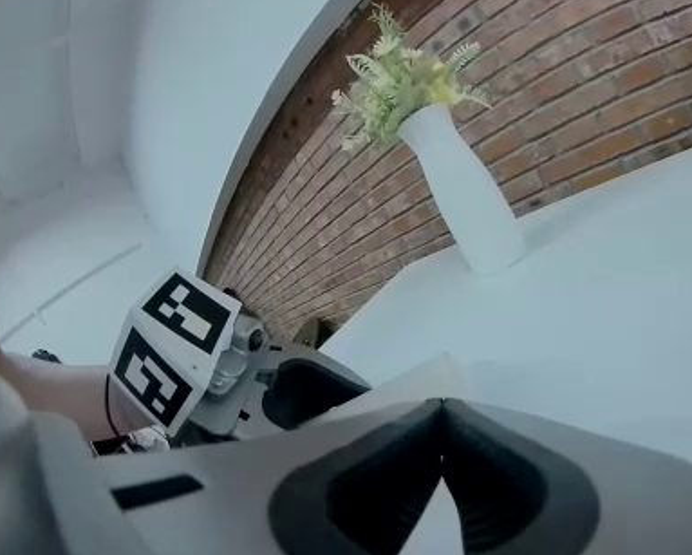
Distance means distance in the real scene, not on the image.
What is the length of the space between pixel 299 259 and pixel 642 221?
1361 millimetres

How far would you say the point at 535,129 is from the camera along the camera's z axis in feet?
1.506

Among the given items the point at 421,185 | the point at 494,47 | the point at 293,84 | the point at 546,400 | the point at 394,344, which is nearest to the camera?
the point at 546,400

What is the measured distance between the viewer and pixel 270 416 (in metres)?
0.205

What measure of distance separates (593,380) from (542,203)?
23.02 inches

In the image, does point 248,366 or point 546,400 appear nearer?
point 546,400

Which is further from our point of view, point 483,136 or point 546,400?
point 483,136

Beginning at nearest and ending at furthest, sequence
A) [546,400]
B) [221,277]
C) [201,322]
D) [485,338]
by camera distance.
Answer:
[546,400] < [201,322] < [485,338] < [221,277]

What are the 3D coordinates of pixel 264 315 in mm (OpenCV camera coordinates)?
(-634, 290, 2207)

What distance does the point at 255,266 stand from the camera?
6.028 ft

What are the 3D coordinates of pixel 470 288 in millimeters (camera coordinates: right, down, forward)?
(168, 16, 346)

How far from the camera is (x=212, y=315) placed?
20.4 centimetres

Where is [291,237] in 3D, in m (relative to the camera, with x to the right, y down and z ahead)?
(-0.265, -0.189, 1.368)

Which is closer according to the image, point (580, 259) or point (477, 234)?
point (580, 259)

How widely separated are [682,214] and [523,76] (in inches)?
19.17

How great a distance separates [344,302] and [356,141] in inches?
41.87

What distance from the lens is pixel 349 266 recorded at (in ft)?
3.855

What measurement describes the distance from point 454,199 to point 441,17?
0.546 metres

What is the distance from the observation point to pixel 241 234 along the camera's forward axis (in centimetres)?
174.4

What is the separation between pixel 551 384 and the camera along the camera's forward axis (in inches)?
5.26

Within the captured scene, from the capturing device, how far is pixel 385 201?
2.856 feet

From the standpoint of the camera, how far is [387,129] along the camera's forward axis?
0.322 metres

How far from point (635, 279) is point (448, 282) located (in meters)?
0.293
